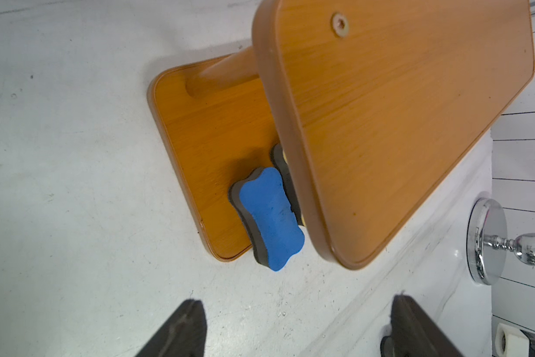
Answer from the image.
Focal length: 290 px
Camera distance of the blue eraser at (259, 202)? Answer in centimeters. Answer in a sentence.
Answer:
From the lens, the blue eraser at (259, 202) is about 21.1 centimeters away.
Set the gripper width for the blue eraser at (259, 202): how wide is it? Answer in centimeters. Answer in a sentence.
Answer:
The span of the blue eraser at (259, 202) from edge to edge is 3.6 centimeters.
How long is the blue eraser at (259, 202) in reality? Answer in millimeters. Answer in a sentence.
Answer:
In real life, the blue eraser at (259, 202) is about 69 millimeters long.
